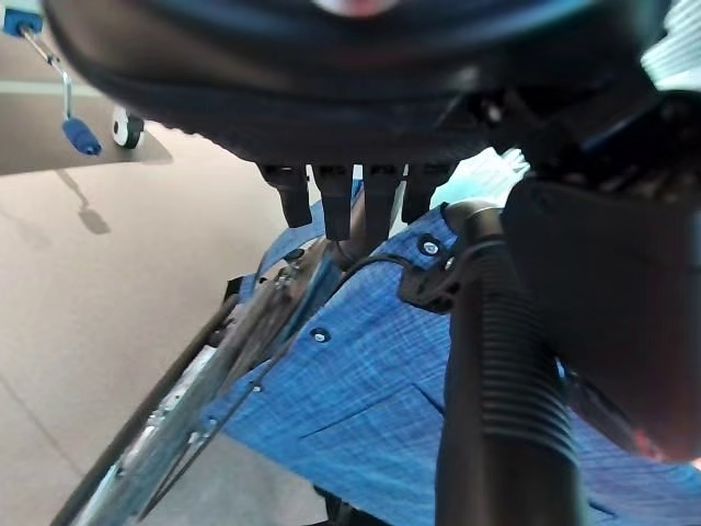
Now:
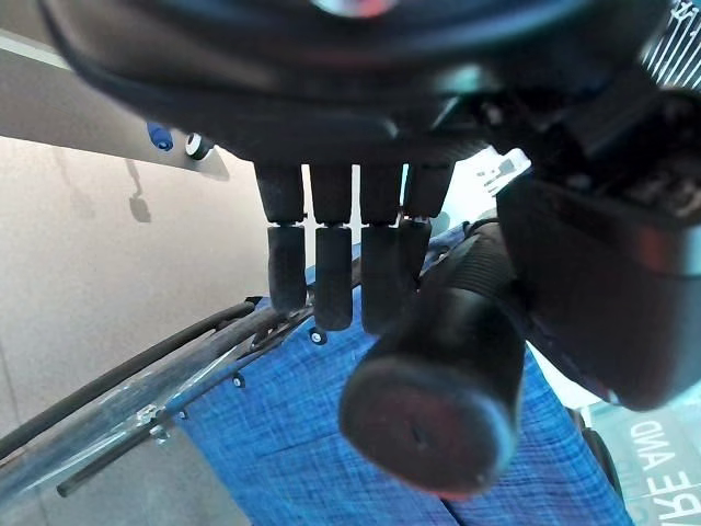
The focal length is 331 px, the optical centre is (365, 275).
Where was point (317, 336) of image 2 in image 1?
[320, 336]
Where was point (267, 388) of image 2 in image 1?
[287, 386]
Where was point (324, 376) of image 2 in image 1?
[337, 367]
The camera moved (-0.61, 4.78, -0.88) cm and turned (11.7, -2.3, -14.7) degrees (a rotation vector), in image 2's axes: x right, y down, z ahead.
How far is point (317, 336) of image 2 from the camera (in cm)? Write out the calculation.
In image 1: (320, 336)
Lens distortion: small
Without the rotation = (320, 336) rotated by (-11.7, 2.3, 14.7) degrees = (308, 396)
Parallax in y = 396 − 336 = 60 px
Pixels from centre = 396 − 275 = 121 px
Depth = (focal length × move down − pixels from centre × move ahead) ÷ parallax = (331 × 4.78 − 121 × (-0.88)) ÷ 60 = (1582.18 − (-106.48)) ÷ 60 = 1688.66 ÷ 60 = 28.1 cm
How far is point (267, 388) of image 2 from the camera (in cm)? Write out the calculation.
In image 1: (287, 386)
Lens distortion: small
Without the rotation = (287, 386) rotated by (-11.7, 2.3, 14.7) degrees = (258, 441)
Parallax in y = 441 − 388 = 53 px
Pixels from centre = 441 − 275 = 166 px
Depth = (focal length × move down − pixels from centre × move ahead) ÷ parallax = (331 × 4.78 − 166 × (-0.88)) ÷ 53 = (1582.18 − (-146.08)) ÷ 53 = 1728.26 ÷ 53 = 32.6 cm
